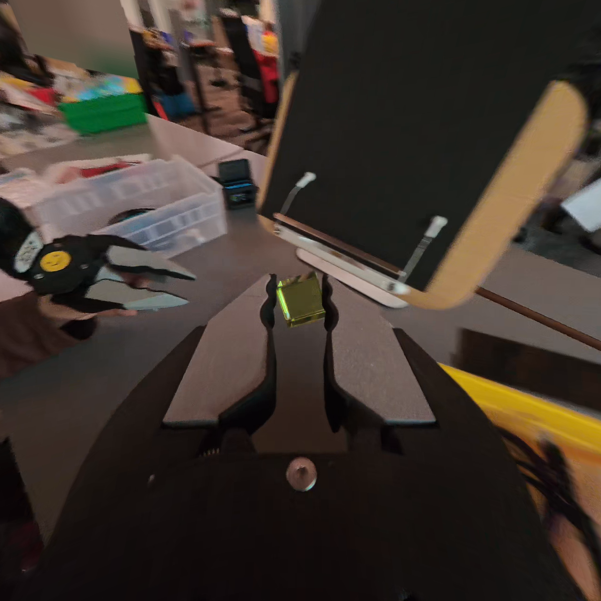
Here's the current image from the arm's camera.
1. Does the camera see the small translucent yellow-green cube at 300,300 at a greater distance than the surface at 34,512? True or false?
False.
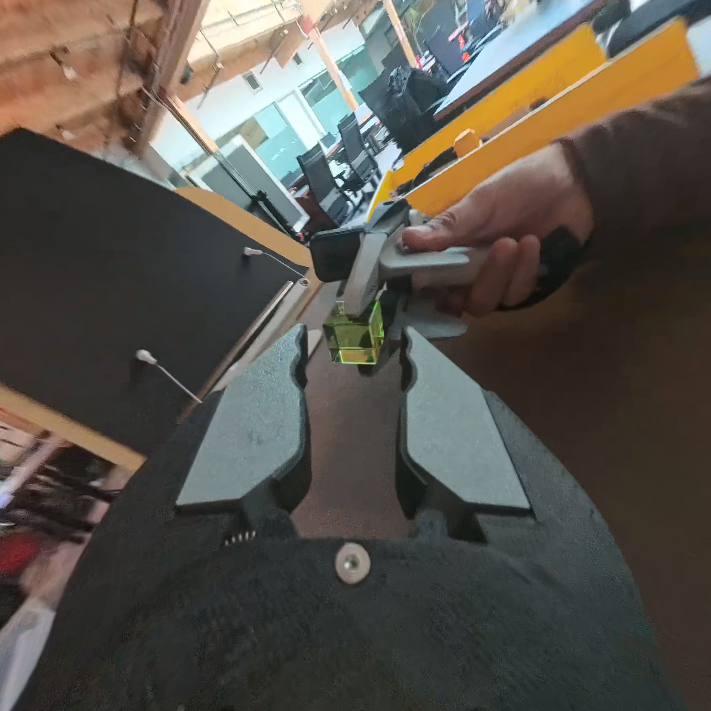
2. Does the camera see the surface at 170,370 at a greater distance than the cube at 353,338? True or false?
True.
